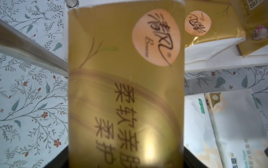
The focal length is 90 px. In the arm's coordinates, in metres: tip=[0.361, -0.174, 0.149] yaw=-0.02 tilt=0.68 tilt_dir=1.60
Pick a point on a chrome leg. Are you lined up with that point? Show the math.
Chrome leg: at (36, 53)
Where the gripper would land if lowered straight down: (130, 117)
Gap right in the picture ≈ -0.112 m
Gap up in the picture ≈ 0.088 m
Picture right, in the arm's axes = (cos(yaw), sin(yaw)) = (cos(-0.02), sin(-0.02)) = (1.000, -0.020)
Picture up, in the arm's axes = (-sin(yaw), cos(yaw)) = (0.020, 1.000)
Move = gap right × picture right + gap up × picture up = -0.112 × (1.000, -0.020) + 0.088 × (0.020, 1.000) = (-0.110, 0.090) m
New position = tip + move = (0.361, -0.174) + (-0.110, 0.090) = (0.251, -0.084) m
Length of the move = √((-0.110)² + 0.090²) = 0.142 m
Lined up (within 0.02 m)? 0.142 ≥ 0.02, so no
